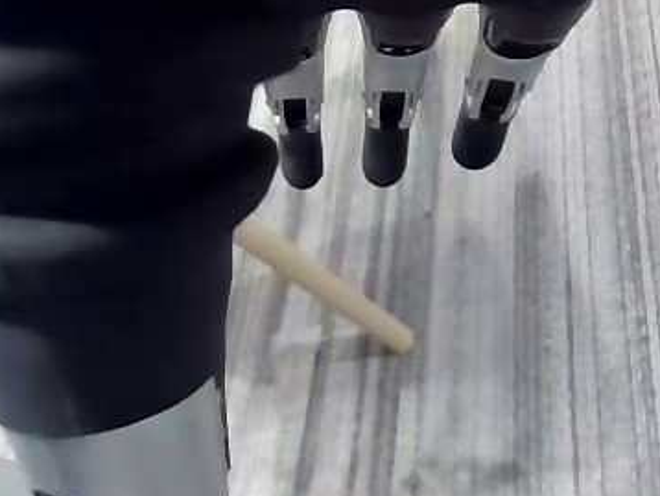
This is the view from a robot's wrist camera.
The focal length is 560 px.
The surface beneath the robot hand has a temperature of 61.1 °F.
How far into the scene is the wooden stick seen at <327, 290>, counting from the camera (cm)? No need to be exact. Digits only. 44
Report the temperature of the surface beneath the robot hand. The surface beneath the robot hand is at 61.1 °F.
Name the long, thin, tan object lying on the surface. a stick or rod
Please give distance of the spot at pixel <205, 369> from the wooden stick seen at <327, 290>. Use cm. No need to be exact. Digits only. 38
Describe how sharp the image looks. somewhat blurry
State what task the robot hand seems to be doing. The robot hand seems to be reaching down to pick something up from the surface.
